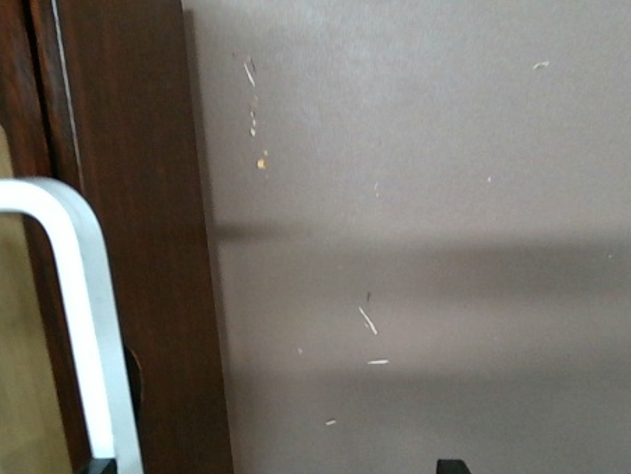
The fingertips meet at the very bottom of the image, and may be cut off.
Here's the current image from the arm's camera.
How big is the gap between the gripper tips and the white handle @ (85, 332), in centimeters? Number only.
7.1
